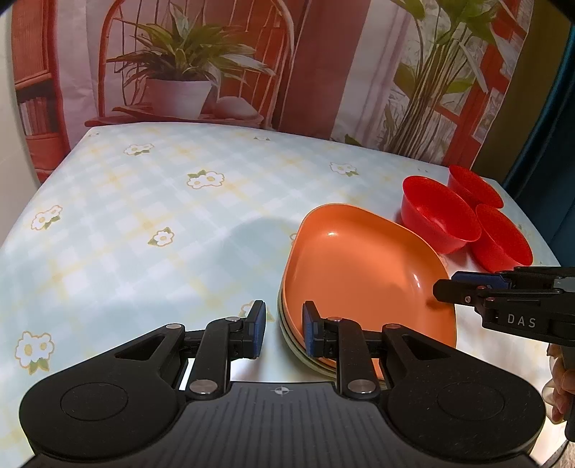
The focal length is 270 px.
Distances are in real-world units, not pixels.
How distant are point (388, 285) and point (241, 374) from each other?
14.3 centimetres

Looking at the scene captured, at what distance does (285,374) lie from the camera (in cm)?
17.6

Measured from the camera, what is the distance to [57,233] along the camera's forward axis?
0.704 feet

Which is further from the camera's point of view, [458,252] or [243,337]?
[458,252]

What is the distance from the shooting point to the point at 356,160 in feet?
1.388

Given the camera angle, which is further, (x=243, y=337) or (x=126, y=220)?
(x=126, y=220)

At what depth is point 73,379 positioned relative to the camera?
0.162 feet

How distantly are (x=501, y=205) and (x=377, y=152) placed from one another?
0.254 metres

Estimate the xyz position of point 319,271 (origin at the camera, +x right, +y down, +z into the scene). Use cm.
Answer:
(3.0, 2.3, 21.4)

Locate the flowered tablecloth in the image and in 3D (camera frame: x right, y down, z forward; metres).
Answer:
(143, 223), at (-0.141, -0.019, 0.247)

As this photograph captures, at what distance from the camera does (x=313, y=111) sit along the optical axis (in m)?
0.508

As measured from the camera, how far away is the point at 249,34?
0.381m

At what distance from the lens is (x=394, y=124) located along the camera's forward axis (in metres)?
0.512

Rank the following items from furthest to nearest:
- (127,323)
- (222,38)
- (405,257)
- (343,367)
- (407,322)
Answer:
(222,38) → (405,257) → (407,322) → (127,323) → (343,367)

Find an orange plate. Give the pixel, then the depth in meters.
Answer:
(359,270), 0.225 meters

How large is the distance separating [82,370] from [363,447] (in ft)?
0.245

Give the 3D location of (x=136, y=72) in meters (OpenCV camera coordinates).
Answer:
(-0.301, -0.350, 0.412)

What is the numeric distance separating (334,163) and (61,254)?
38.2 centimetres

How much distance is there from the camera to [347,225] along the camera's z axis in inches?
9.42
